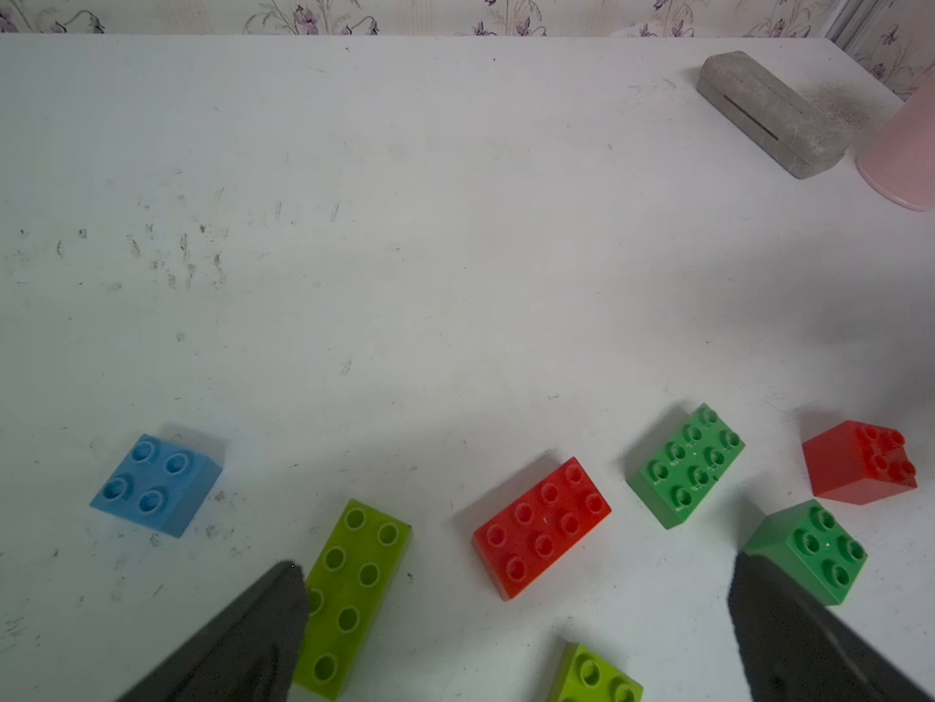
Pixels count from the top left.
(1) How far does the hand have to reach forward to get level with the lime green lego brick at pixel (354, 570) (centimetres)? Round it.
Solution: Approx. 6 cm.
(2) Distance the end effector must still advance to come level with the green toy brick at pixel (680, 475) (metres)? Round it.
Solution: Approx. 0.12 m.
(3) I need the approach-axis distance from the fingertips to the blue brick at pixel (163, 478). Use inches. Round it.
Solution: Approx. 3 in.
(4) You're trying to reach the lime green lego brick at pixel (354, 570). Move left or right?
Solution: Left.
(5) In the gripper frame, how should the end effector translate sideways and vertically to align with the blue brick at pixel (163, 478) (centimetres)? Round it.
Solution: Left: 16 cm, down: 5 cm.
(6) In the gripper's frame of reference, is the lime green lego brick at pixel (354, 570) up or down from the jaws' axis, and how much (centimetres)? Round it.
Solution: Down: 8 cm.
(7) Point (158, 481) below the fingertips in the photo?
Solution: No.
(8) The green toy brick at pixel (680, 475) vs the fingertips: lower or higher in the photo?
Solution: Higher.
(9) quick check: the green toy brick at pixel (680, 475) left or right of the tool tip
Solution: Right.
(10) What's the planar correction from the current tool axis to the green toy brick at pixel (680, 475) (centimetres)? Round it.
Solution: Right: 8 cm, down: 8 cm.
